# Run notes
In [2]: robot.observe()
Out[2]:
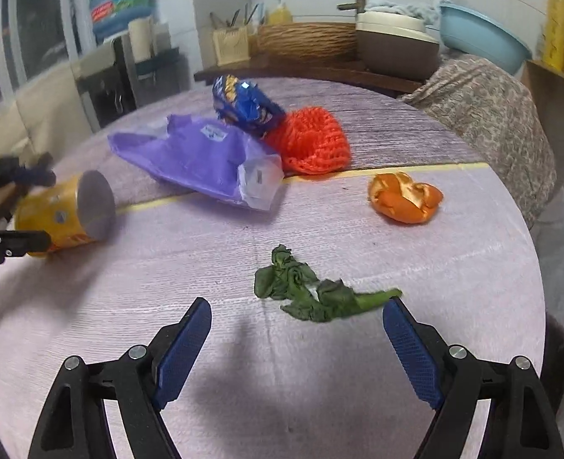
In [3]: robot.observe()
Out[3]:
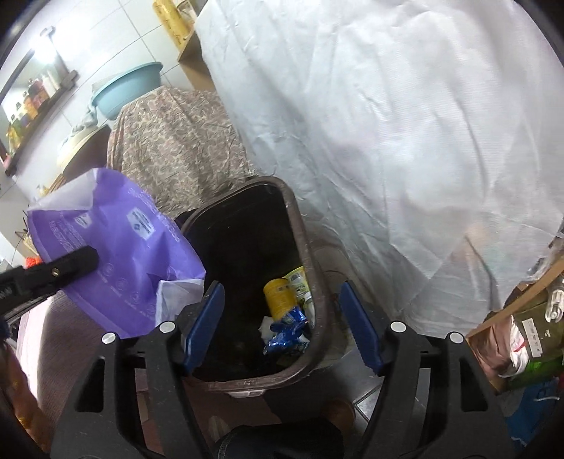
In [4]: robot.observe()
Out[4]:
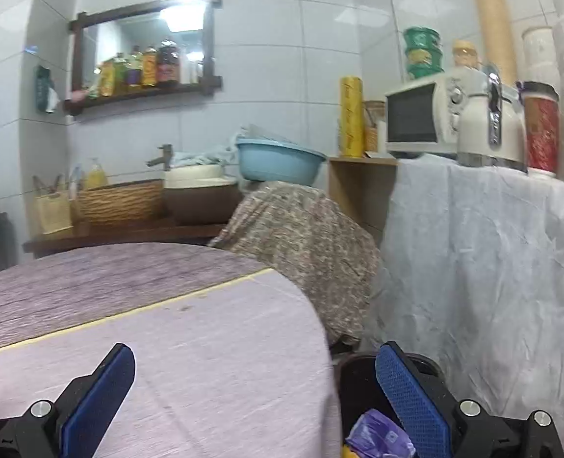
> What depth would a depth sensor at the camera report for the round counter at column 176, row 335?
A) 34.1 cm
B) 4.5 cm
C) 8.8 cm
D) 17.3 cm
A
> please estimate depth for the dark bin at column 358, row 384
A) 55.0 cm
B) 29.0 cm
A
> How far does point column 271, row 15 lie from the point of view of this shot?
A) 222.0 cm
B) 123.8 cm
B
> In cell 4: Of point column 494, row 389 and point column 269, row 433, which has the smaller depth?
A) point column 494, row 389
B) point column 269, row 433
B
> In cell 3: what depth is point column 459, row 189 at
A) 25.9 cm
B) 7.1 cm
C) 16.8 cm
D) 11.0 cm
D
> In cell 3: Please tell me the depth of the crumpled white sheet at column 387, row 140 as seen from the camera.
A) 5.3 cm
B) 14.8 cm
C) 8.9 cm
B
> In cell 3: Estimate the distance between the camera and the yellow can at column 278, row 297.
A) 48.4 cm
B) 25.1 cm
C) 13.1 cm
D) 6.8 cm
A
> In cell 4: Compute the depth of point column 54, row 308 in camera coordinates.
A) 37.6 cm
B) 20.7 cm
A
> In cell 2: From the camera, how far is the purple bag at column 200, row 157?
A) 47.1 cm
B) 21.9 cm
B
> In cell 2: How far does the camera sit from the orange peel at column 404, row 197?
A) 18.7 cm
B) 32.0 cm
A
